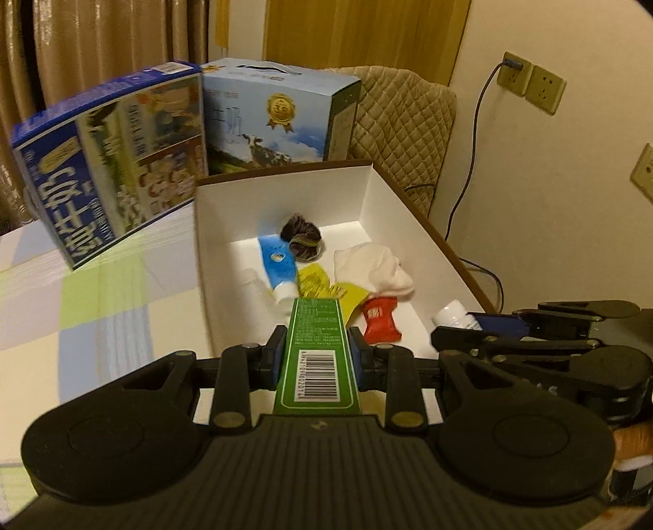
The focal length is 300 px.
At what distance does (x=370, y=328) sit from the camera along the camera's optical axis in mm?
344

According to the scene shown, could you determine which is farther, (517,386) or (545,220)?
(545,220)

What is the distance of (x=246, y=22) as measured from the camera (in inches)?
19.81

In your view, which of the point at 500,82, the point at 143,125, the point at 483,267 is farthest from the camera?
the point at 483,267

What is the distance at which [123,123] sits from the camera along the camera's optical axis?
0.307 m

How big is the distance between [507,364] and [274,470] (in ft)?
0.423

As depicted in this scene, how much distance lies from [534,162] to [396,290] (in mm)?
512

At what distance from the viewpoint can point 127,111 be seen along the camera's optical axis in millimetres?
301

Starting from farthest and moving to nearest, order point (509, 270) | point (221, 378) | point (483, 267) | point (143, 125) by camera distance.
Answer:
1. point (483, 267)
2. point (509, 270)
3. point (143, 125)
4. point (221, 378)

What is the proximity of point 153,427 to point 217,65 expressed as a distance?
0.547 m

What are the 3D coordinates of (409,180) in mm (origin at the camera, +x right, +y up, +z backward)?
(237, 209, -762)

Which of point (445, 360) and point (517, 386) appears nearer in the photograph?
point (517, 386)

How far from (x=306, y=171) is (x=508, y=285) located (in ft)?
2.130

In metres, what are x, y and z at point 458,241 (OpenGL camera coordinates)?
(0.417, 0.055, -0.846)

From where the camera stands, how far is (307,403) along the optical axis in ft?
0.275

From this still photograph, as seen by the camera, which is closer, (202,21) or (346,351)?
(346,351)

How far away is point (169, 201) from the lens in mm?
449

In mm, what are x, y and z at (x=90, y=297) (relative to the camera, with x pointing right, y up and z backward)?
(-321, -53, -337)

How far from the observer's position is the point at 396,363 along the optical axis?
8.9 centimetres

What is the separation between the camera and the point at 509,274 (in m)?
0.703

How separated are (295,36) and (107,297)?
53.8cm

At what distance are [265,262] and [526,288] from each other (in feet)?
2.189

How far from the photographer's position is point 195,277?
1.271 feet
